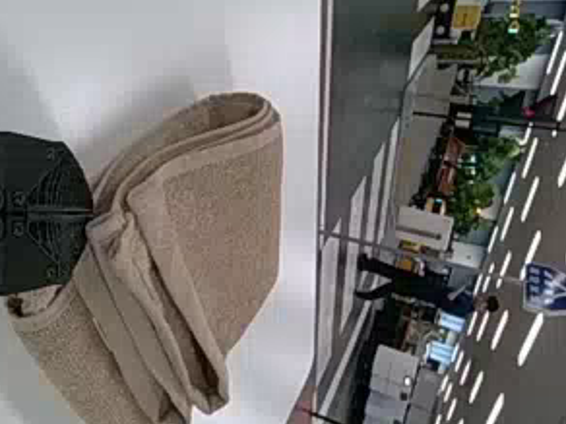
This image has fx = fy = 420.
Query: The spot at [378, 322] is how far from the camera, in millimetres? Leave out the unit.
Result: 9390
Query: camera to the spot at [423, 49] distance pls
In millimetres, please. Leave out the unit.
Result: 7378
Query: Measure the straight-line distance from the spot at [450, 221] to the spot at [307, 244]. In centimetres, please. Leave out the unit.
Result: 763.1
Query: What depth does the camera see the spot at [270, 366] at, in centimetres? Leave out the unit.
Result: 61.0
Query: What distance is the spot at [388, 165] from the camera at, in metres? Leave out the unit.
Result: 6.522
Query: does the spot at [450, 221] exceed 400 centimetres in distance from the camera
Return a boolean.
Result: True
